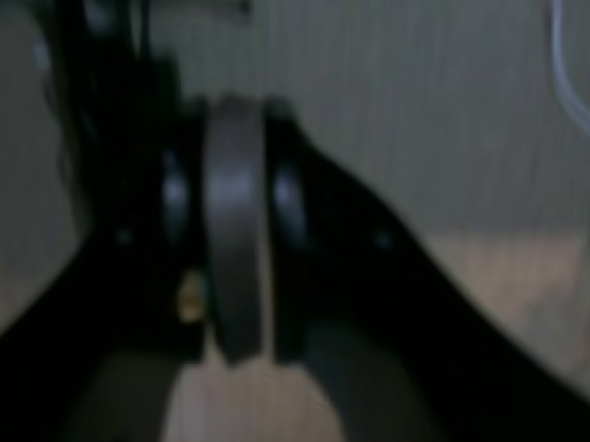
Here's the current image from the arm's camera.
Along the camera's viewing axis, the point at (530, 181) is 299 mm out.
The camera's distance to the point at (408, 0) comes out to 252 mm.
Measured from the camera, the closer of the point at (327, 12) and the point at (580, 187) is the point at (327, 12).
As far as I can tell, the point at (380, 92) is 270 mm from the camera.
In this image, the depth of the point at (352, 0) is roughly 250 mm.
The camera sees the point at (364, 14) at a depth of 253 mm.
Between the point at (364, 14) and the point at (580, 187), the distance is 134 mm.
